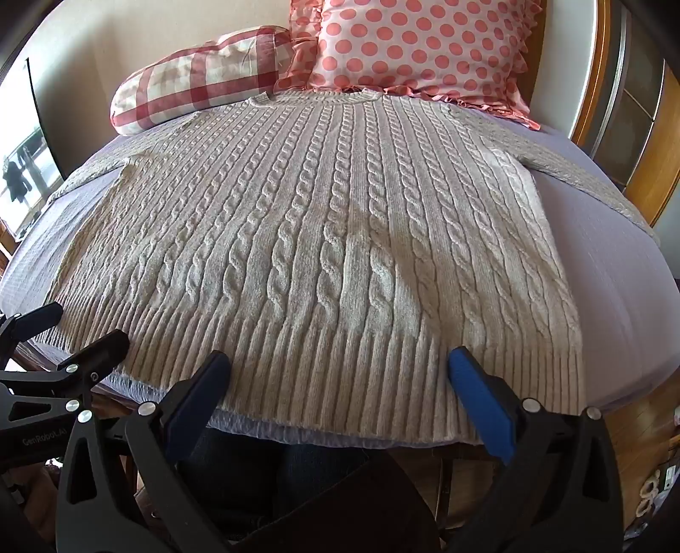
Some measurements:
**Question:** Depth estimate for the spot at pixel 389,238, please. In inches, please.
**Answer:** Its depth is about 5.9 in.

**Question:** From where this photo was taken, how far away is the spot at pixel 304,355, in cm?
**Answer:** 11.0 cm.

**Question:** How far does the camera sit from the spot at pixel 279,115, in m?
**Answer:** The camera is 0.298 m from the spot at pixel 279,115.

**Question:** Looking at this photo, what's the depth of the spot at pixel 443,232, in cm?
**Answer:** 15.5 cm, roughly.

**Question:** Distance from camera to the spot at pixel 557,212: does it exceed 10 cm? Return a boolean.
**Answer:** True

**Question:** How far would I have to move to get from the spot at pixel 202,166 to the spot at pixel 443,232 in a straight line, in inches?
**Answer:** Roughly 8.9 in in a straight line.

